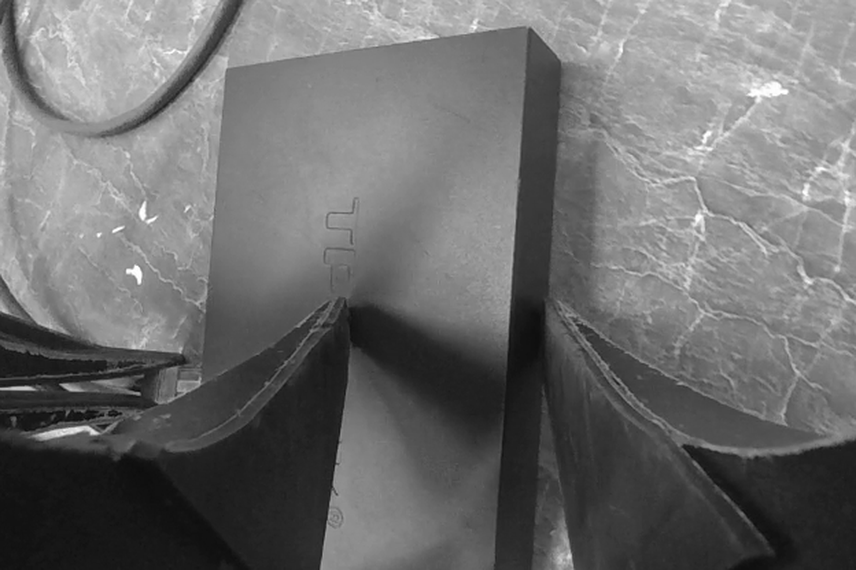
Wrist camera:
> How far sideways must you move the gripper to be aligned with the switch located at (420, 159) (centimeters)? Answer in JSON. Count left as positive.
{"left_cm": 0.6}
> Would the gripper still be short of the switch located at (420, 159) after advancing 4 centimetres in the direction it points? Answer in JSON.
{"answer": false}
